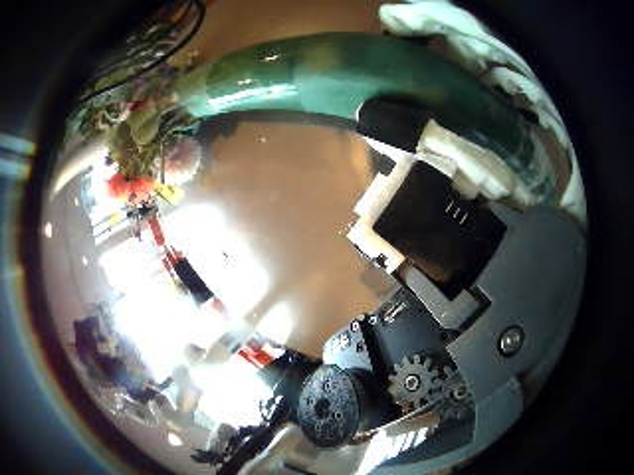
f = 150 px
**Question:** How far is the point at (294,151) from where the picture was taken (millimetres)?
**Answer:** 100

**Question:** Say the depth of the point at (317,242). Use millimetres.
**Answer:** 126

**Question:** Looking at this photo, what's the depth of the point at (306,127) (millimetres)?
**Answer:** 88

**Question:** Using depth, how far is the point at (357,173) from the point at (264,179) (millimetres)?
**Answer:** 79

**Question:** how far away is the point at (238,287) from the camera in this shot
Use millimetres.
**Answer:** 269

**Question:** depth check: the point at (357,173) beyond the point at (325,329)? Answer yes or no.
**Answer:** No

